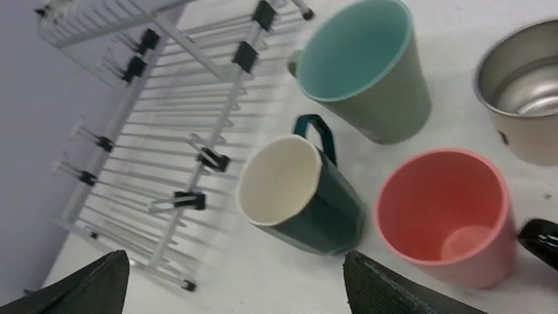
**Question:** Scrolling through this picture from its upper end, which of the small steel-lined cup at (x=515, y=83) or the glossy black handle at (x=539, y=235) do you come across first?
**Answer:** the small steel-lined cup

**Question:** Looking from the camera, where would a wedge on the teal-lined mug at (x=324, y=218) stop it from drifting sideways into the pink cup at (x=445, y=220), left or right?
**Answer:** right

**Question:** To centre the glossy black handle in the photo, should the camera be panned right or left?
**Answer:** right

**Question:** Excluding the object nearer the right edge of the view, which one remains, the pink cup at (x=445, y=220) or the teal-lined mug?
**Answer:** the teal-lined mug

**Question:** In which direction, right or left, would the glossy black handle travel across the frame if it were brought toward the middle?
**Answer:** left

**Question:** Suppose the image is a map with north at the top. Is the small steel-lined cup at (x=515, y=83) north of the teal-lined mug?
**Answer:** yes

